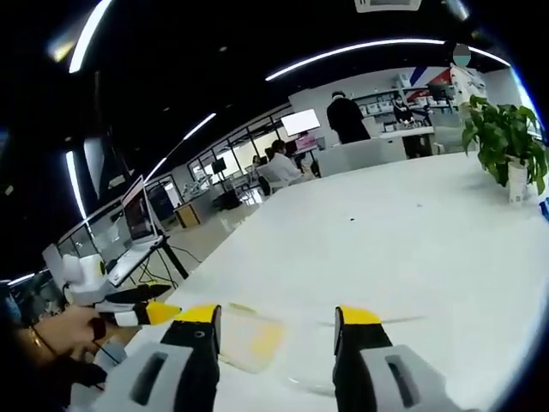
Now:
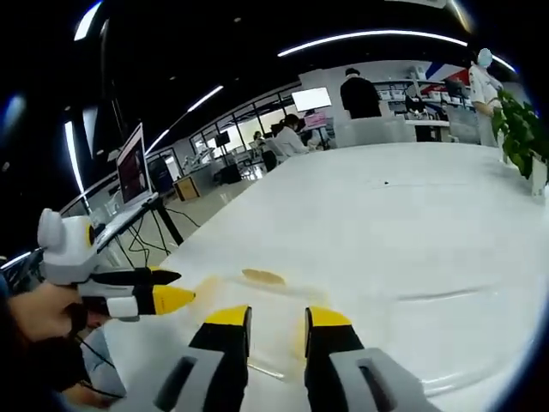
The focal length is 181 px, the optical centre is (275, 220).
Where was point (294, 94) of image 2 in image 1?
[283, 119]
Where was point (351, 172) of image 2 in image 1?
[327, 207]
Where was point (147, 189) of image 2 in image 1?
[153, 232]
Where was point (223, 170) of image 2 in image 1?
[221, 196]
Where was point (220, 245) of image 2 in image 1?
[216, 281]
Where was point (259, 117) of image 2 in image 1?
[253, 140]
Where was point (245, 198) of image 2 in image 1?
[237, 236]
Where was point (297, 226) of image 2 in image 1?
[273, 265]
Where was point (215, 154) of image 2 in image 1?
[213, 180]
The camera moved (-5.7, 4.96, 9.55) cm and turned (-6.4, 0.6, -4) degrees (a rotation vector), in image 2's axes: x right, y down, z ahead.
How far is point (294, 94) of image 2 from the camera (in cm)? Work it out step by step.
Match in image 1: (283, 119)
Lens distortion: too large to triangulate
Estimated depth ≈ 225.0 cm
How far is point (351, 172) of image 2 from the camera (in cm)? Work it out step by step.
Match in image 1: (327, 207)
Lens distortion: too large to triangulate
Estimated depth ≈ 51.9 cm
